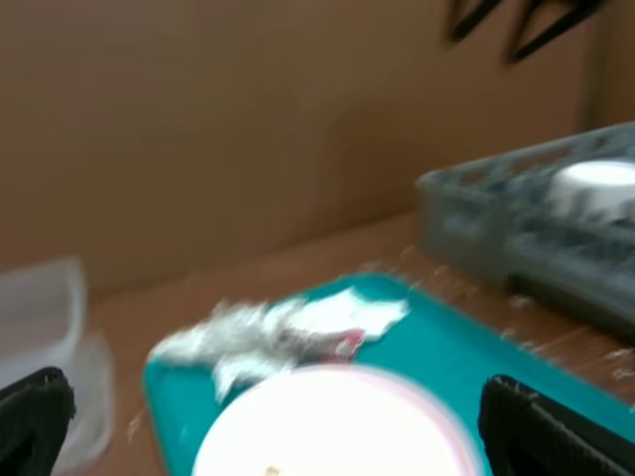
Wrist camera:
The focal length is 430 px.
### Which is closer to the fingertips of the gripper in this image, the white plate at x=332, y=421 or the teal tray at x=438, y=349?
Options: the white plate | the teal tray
the white plate

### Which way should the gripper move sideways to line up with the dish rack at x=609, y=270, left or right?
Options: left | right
right

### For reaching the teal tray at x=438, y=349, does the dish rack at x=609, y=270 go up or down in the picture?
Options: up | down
down

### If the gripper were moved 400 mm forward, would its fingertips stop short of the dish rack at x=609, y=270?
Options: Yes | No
No

